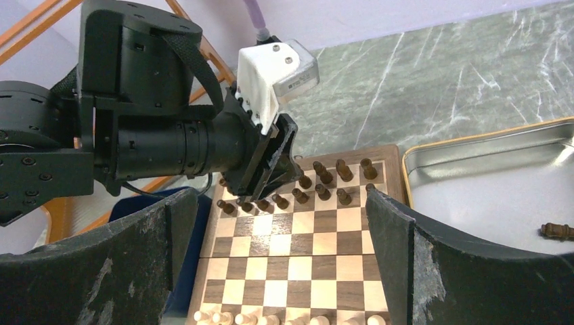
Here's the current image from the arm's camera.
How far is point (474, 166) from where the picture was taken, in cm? About 35.7 centimeters.
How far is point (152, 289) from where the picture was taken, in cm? About 10.3 centimeters.
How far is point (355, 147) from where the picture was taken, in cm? About 44.2 centimeters.
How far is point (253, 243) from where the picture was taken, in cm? About 40.2 centimeters.
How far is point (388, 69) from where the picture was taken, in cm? About 49.2 centimeters.
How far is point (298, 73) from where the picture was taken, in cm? About 22.6 centimeters.
